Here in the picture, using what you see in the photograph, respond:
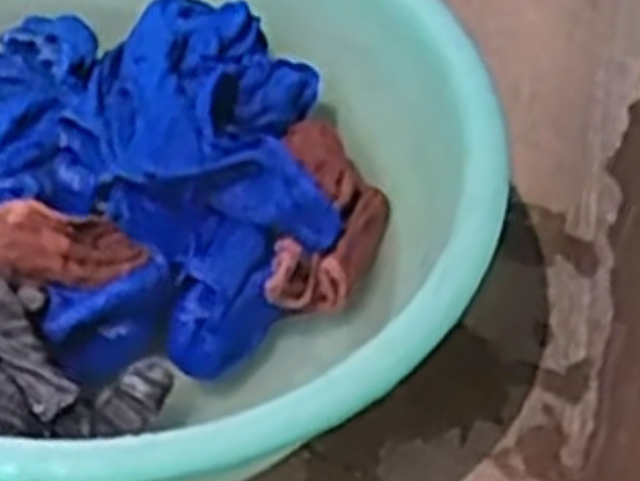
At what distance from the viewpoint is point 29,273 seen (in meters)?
0.58

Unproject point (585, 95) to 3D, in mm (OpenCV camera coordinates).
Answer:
(151, -83, 799)

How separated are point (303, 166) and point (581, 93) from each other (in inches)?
9.18

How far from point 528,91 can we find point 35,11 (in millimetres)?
282

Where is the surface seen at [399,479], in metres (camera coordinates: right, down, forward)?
(0.036, 0.108, 0.614)

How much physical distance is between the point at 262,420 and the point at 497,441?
0.19 metres

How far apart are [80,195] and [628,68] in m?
0.35

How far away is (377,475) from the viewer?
0.61 m

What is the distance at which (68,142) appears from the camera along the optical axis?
0.65m

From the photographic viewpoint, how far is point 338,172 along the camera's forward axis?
63.7cm

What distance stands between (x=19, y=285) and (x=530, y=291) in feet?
0.88

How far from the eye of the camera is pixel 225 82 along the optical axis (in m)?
0.63

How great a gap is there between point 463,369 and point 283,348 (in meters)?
0.10

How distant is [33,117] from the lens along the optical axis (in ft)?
2.21

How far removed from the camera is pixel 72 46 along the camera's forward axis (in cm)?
67.8

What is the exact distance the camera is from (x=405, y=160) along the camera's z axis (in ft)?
2.13

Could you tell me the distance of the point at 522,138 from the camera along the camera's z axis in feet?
2.53

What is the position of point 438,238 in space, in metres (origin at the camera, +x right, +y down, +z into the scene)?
(0.052, -0.001, 0.607)
